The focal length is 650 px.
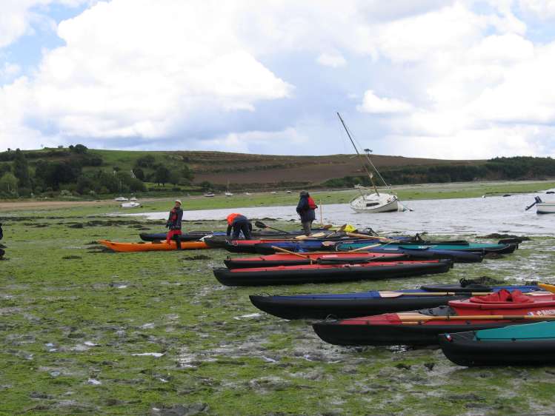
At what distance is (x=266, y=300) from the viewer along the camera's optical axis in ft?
35.4

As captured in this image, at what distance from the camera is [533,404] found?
712 cm

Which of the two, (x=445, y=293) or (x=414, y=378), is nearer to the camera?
(x=414, y=378)

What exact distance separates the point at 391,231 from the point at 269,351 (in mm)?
22344

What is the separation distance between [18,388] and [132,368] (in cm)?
142

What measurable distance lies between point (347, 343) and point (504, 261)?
34.1 ft

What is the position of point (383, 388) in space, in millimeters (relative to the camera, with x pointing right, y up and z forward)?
(1261, -2157, 7702)

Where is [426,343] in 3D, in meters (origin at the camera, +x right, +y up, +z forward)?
(2.09, -1.90, 9.09)

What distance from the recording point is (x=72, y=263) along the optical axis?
65.5ft

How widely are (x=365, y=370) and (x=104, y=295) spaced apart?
24.6 ft

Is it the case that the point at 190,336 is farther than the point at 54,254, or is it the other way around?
the point at 54,254

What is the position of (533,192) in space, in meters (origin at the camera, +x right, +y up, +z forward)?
(29.02, 1.72, 73.23)

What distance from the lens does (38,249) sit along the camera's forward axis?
2472 centimetres

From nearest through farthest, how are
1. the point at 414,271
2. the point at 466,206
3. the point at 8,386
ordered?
1. the point at 8,386
2. the point at 414,271
3. the point at 466,206

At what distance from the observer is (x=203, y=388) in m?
7.77

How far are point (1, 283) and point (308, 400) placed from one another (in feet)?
36.6

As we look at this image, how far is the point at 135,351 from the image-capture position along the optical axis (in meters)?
9.51

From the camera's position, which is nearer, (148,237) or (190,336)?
(190,336)

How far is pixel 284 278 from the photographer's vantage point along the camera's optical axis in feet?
48.4

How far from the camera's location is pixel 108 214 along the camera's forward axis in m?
59.5

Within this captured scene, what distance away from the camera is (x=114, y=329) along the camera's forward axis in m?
10.9

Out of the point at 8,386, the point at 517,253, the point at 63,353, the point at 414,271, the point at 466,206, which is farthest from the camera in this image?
the point at 466,206

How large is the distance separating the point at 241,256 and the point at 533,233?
13.7 m
